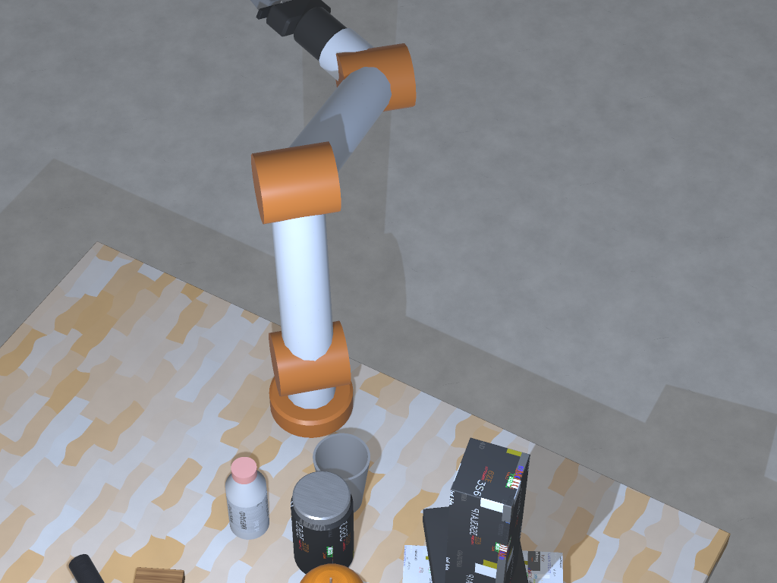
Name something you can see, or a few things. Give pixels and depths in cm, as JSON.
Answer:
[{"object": "box", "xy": [486, 514], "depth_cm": 183.3}, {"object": "cup", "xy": [344, 461], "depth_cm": 212.6}]

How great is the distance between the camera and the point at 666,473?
2.925 meters

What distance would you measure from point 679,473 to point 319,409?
3.114 feet

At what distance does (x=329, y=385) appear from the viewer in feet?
7.036

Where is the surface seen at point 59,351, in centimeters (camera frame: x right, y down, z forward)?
(-43.3, 7.8, 228.9)

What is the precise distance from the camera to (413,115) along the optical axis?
11.376 feet

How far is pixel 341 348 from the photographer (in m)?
2.125

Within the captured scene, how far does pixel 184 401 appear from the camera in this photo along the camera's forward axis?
2.238m

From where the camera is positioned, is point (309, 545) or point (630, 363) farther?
point (630, 363)

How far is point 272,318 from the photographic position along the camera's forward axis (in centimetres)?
313.4

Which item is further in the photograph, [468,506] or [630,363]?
[630,363]

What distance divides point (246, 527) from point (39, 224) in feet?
4.433

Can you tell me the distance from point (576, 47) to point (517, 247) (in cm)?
57.1

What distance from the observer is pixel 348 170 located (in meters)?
3.370

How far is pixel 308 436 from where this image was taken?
2.194 meters

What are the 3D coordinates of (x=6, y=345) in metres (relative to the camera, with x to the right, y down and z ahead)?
(-0.504, 0.072, 2.294)

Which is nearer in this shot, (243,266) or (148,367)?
(148,367)

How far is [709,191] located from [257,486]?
1567mm
